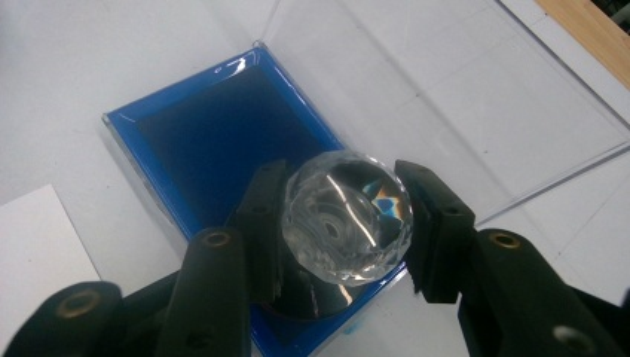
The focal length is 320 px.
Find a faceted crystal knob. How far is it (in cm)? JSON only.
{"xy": [346, 214], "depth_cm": 8.4}
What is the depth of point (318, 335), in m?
0.121
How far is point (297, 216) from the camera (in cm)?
8.5
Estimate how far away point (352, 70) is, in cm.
19.7
